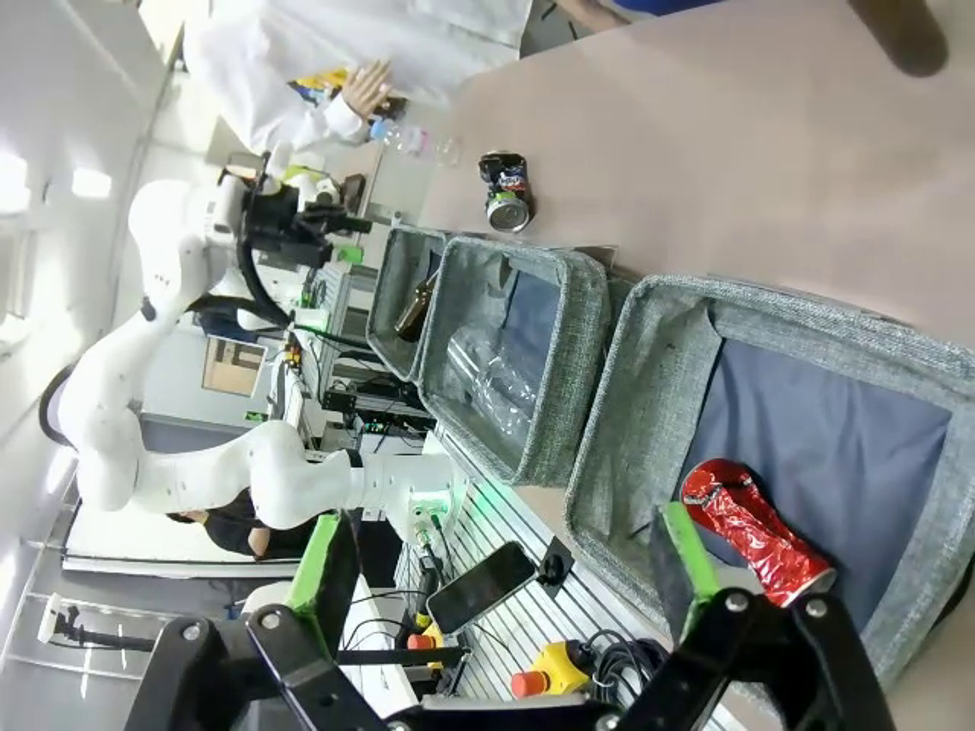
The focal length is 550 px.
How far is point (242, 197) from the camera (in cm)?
63.1
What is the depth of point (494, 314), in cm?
73.2
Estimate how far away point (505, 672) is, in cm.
83.6
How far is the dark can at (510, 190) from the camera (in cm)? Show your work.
Real span ≈ 5.6 cm
Edges: (488, 195), (528, 188)
Span in pixels = √((528 - 488)² + (195 - 188)²) = 41 px
Distance from the camera = focal length × real span / span in pixels = 550 × 5.6 / 41 = 75.1 cm
